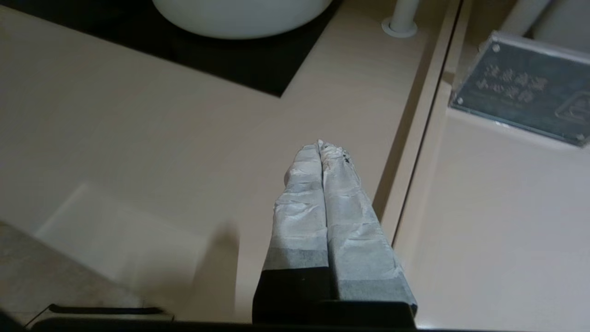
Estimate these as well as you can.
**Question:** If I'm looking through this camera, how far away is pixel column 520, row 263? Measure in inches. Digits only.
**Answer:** 10.9

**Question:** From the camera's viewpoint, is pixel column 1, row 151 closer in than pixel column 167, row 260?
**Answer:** Nope.

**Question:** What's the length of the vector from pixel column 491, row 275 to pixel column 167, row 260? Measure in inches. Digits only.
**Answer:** 12.0

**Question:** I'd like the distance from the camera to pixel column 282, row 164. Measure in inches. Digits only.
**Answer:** 13.3

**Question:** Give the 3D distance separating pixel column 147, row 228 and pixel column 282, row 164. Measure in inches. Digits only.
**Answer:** 6.1

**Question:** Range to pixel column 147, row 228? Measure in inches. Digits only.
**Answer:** 11.7

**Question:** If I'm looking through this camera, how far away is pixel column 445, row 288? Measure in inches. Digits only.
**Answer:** 10.5

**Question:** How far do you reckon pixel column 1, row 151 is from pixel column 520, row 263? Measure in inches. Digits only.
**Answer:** 22.1

